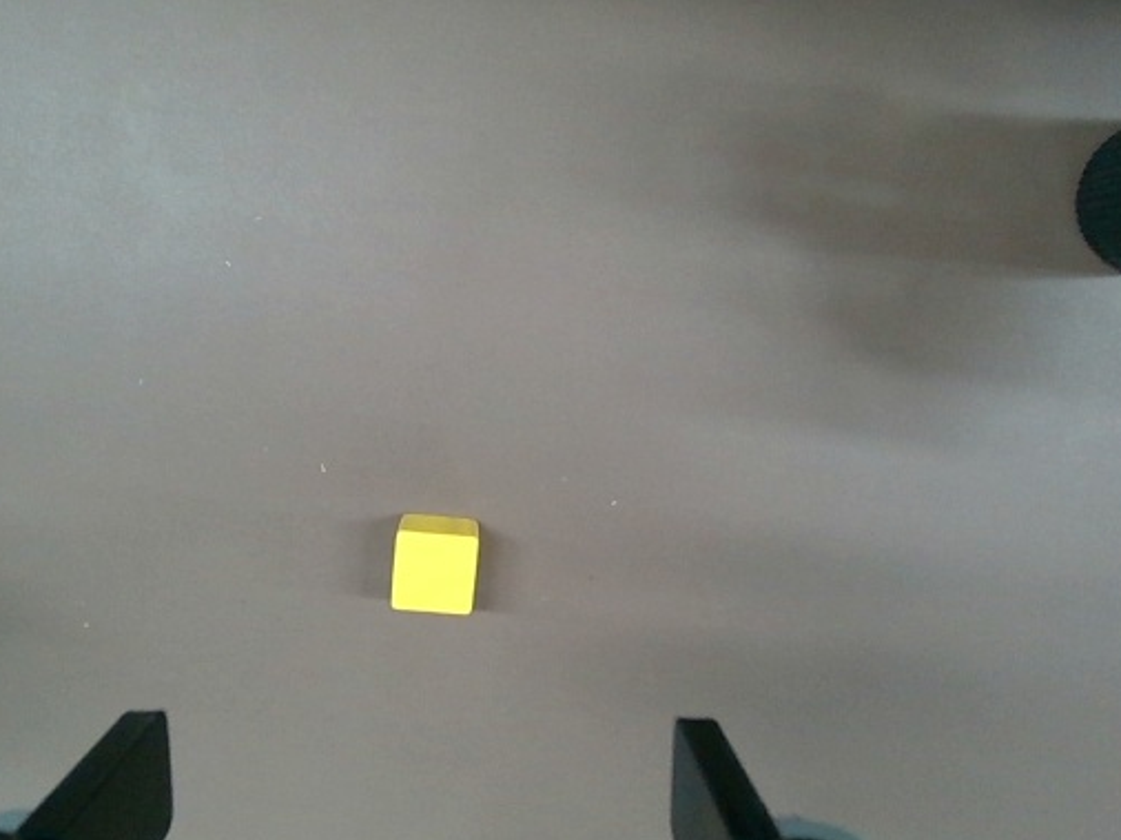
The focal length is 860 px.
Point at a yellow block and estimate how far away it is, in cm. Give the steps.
Position in the image: (439, 546)
Opposite edges: (396, 561), (475, 567)
Size in the image = sqrt((475 - 396)**2 + (567 - 561)**2) = 79 px
Real size ~ 4.8 cm
Distance from the camera = focal length * real size / size in the image = 860 * 4.8 / 79 = 52.3 cm
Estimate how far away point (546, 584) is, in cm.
57.0
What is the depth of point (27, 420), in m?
0.559
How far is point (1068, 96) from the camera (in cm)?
52.9
